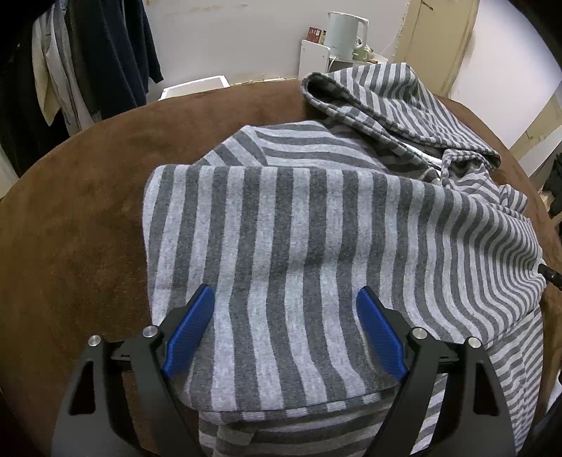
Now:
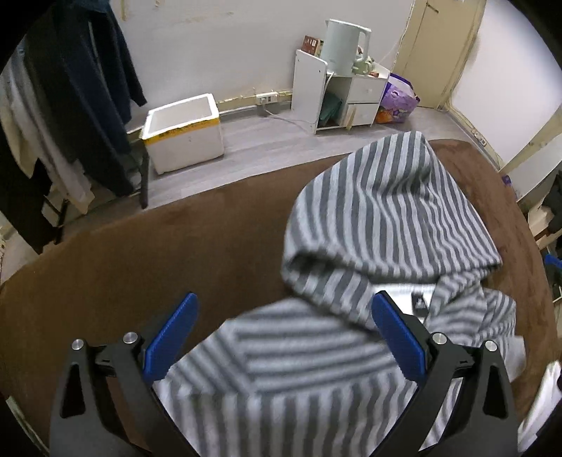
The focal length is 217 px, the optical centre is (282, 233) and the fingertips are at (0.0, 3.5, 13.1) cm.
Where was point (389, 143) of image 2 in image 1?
[380, 66]
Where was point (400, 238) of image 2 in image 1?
[399, 117]
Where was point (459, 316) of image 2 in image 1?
[475, 187]
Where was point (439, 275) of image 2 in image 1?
[442, 146]
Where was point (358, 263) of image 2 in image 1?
[364, 104]
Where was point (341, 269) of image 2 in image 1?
[350, 105]
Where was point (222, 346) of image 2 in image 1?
[241, 140]
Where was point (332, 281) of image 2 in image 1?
[343, 108]
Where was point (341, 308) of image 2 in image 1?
[354, 121]
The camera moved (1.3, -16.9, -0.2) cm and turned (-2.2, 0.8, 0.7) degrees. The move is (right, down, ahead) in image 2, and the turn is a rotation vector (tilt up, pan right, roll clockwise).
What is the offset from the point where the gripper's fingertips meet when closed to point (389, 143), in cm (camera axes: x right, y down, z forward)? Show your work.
In image 1: (380, 66)
Lens distortion: too large to triangulate
Depth by eye ≈ 24.7 cm
Right of the camera ≈ 14.4 cm
Down from the camera ≈ -12.0 cm
Offset = (right, down, depth) − fingertips = (14.4, -12.0, 24.7) − (0.0, 3.5, 13.1) = (14.4, -15.5, 11.6) cm
Between the fingers? no
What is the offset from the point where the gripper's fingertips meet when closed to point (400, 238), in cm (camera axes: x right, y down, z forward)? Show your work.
In image 1: (399, 117)
Lens distortion: too large to triangulate
Depth by eye ≈ 22.3 cm
Right of the camera ≈ 13.6 cm
Down from the camera ≈ 0.6 cm
Offset = (right, down, depth) − fingertips = (13.6, 0.6, 22.3) − (0.0, 3.5, 13.1) = (13.6, -2.9, 9.2) cm
Between the fingers? no
